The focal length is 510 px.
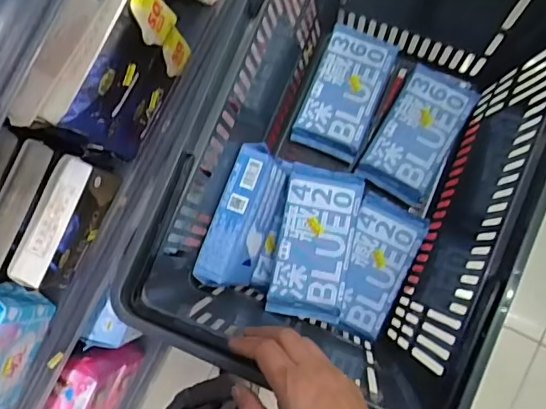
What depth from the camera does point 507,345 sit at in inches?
47.47

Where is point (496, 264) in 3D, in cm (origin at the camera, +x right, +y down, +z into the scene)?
(19.4, 5.3, 44.5)

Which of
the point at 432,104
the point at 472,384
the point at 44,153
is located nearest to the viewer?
the point at 472,384

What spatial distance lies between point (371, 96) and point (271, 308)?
295 millimetres

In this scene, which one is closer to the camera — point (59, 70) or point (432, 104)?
point (59, 70)

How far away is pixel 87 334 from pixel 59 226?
0.936 feet

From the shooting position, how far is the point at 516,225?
1.458ft

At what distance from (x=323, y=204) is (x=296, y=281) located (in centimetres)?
9.4

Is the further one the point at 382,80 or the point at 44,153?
the point at 382,80

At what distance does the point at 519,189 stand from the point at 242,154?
283 mm

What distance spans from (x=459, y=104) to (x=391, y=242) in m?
0.194

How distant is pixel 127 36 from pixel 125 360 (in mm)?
603

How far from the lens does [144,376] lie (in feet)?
3.223

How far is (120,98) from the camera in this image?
0.535 metres

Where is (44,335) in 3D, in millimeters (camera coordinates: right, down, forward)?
(-286, 164, 639)

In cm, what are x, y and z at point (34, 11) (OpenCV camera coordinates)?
(-16.9, -13.7, 36.2)

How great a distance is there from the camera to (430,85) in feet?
2.126

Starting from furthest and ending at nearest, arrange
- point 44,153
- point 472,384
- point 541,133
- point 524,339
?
point 524,339 > point 44,153 > point 541,133 > point 472,384

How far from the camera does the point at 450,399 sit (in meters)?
0.422

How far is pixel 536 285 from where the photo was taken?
1223 millimetres

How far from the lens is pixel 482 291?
0.441 metres

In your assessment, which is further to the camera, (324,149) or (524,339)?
(524,339)

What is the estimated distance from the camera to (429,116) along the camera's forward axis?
2.096 ft
